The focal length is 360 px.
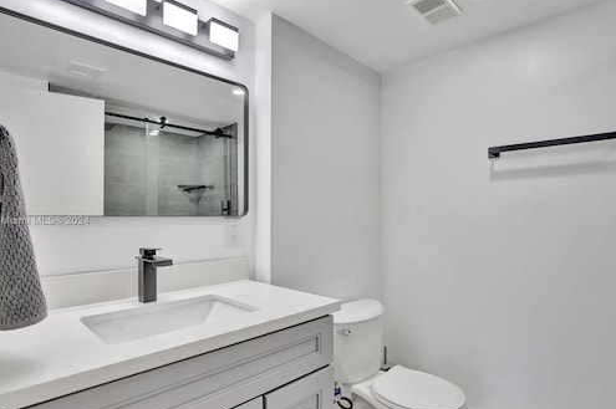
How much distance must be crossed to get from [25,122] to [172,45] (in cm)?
63

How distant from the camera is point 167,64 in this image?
1504 mm

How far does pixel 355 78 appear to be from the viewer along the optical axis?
2218 mm

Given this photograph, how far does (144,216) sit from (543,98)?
6.29ft

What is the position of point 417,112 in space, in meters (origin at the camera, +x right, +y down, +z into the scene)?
(0.69, -0.57, 2.21)

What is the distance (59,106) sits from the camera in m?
1.23

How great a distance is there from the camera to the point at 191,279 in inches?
58.8

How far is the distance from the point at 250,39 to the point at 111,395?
5.32ft

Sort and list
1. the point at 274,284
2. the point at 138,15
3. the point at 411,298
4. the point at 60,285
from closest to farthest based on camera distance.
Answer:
1. the point at 60,285
2. the point at 138,15
3. the point at 274,284
4. the point at 411,298

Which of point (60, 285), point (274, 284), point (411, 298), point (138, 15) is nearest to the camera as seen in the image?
point (60, 285)

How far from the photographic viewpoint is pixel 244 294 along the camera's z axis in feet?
4.64

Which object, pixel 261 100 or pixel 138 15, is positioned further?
pixel 261 100

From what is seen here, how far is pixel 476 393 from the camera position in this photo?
188 cm

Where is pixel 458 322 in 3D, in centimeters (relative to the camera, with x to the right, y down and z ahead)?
(87, 68, 197)

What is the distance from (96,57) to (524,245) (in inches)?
80.3

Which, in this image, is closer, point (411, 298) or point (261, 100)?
point (261, 100)

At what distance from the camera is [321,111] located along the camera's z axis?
1.99 meters

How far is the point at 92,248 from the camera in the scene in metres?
1.29

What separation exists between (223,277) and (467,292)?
4.38 feet

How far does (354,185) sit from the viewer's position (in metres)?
2.17

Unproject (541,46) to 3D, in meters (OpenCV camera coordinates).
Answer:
(1.17, -0.79, 1.75)

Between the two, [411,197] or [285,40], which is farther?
[411,197]

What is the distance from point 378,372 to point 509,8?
1932 mm
